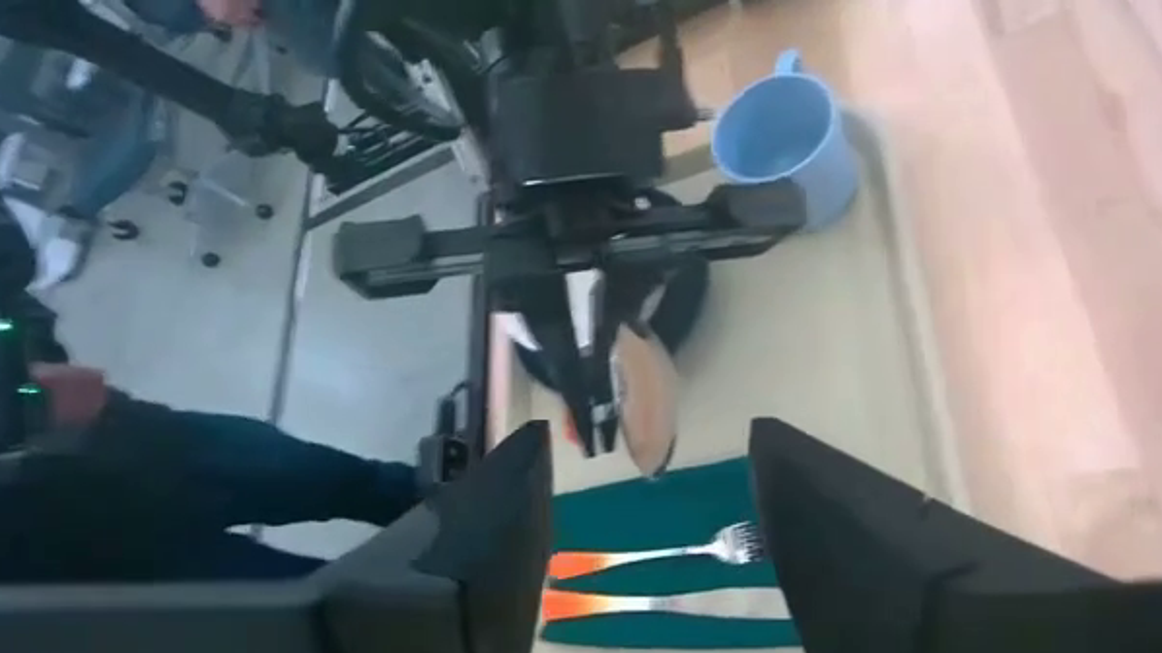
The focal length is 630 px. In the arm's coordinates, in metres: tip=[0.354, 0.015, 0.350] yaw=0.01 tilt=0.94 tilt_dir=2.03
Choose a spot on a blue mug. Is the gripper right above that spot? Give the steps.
Blue mug: pixel (784, 144)
Spot straight below the gripper: (900, 597)
Offset right in the picture ≈ -0.012 m
Offset up in the picture ≈ 0.323 m
Picture right, in the arm's axes = (cos(yaw), sin(yaw)) = (cos(0.01), sin(0.01)) = (1.000, 0.010)
Picture up, in the arm's axes = (-sin(yaw), cos(yaw)) = (-0.010, 1.000)
Move = offset right × picture right + offset up × picture up = -0.012 × (1.000, 0.010) + 0.323 × (-0.010, 1.000) = (-0.015, 0.323) m
Target = tip + move = (0.354, 0.015) + (-0.015, 0.323) = (0.339, 0.338) m
Length of the move = √((-0.015)² + 0.323²) = 0.323 m
Lined up (within 0.02 m)? 0.323 ≥ 0.02, so no
